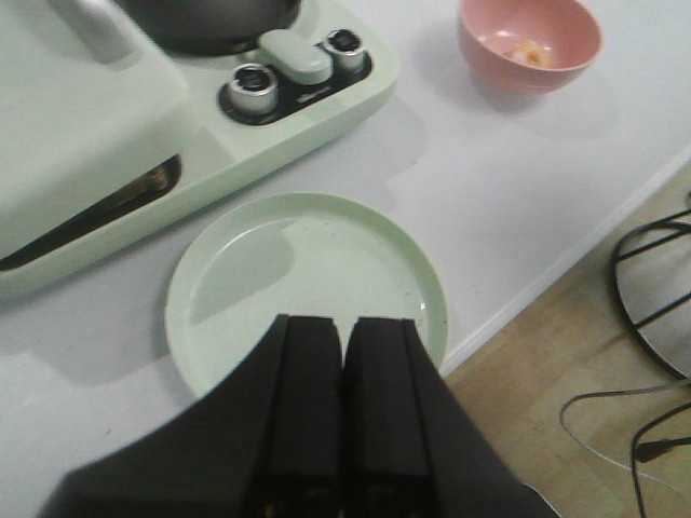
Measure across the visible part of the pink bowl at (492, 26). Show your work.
True span ≈ 12.8 cm
Edges: (460, 46), (600, 46)
Apparent span = 600 − 460 = 140 px
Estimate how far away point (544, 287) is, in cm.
41.1
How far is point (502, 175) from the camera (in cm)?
46.4
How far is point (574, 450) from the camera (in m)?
1.146
